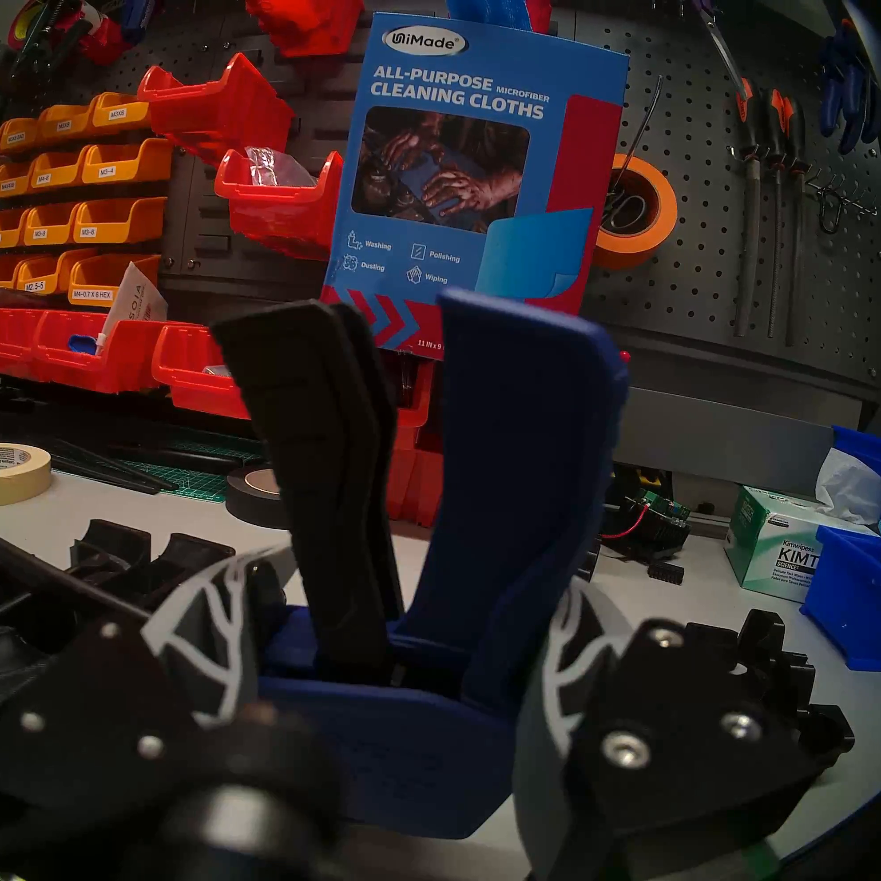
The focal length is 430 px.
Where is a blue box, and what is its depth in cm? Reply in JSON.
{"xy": [470, 165], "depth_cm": 27.0}
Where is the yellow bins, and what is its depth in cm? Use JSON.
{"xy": [65, 212], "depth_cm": 51.6}
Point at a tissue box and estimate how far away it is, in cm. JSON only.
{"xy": [784, 553], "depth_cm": 32.1}
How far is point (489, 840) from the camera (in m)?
0.12
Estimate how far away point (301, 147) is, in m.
0.49
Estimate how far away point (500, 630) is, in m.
0.09
